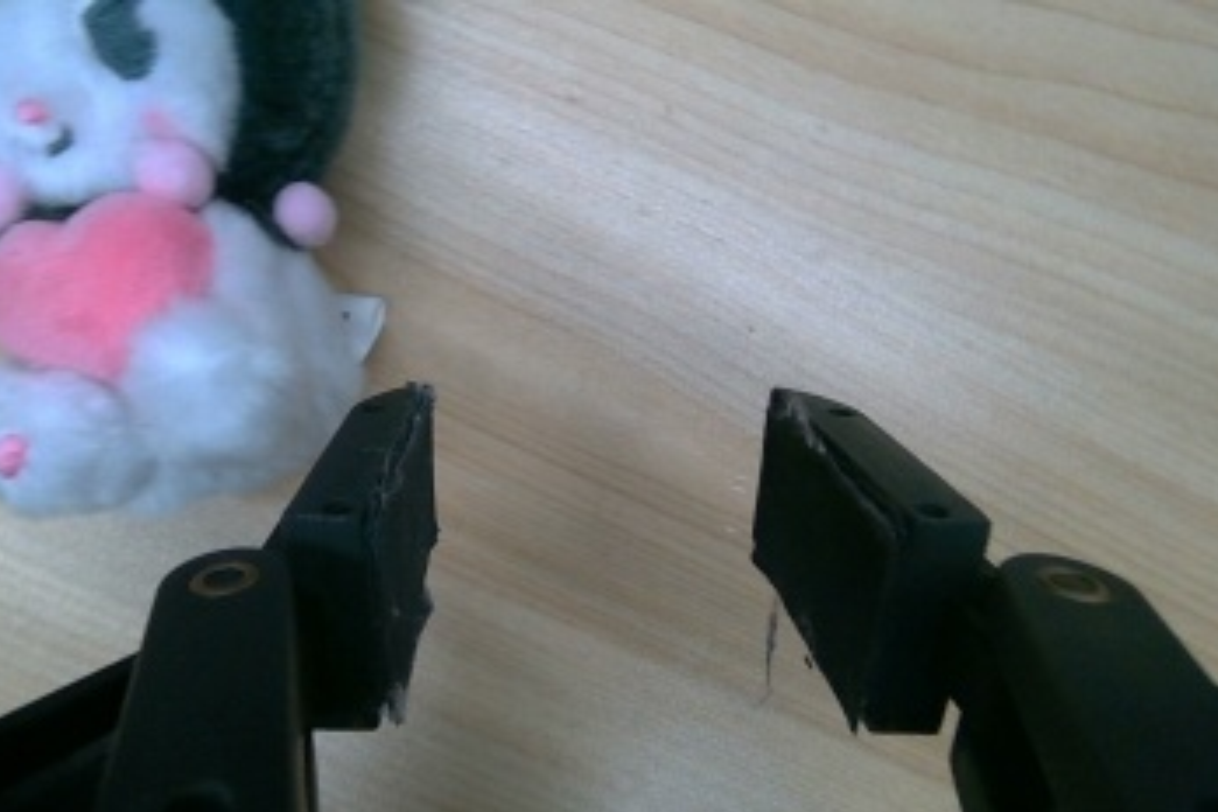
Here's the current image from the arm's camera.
the pink felt heart at (85, 274) width (real) = 0.029 m
Distance (the pink felt heart at (85, 274), the small plush toy at (117, 127)) = 0.023 m
camera range to the small plush toy at (117, 127) = 0.105 m
